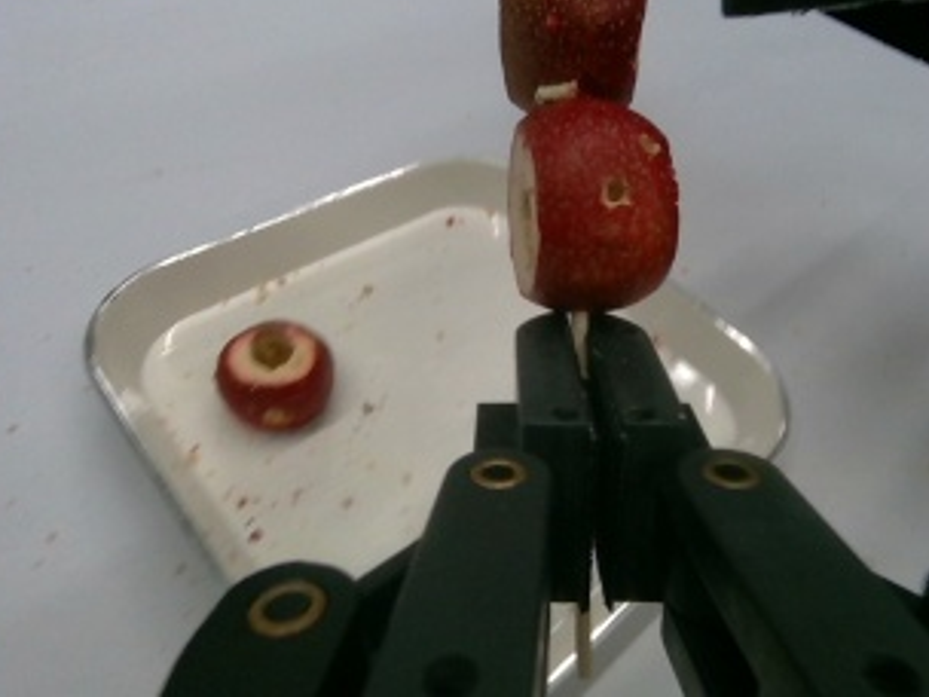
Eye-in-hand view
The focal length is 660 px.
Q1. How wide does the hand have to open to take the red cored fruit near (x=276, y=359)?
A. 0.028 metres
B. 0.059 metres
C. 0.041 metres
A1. A

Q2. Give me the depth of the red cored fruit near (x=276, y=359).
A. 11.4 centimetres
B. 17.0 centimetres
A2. B

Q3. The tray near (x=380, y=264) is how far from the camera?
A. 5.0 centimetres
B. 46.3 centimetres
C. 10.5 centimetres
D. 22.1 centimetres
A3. D

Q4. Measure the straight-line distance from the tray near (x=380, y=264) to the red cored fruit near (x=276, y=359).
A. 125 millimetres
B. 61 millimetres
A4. B

